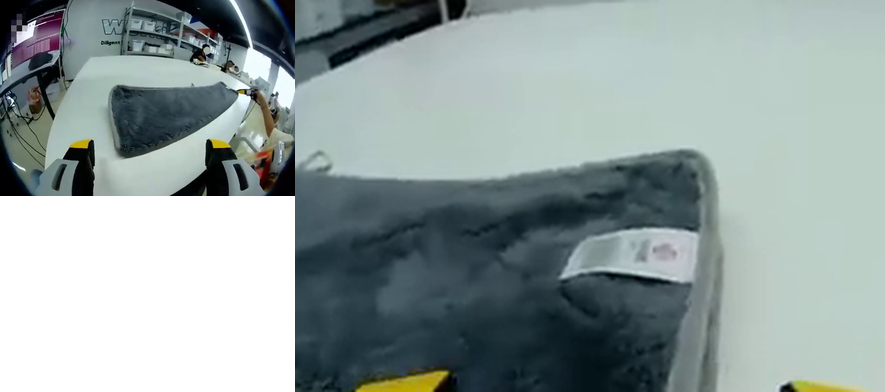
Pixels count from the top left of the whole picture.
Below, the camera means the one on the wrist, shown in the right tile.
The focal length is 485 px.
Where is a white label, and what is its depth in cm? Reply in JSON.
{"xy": [630, 256], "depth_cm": 18.8}
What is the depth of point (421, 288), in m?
0.20
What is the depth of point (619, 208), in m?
0.23
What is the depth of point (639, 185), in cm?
23.4
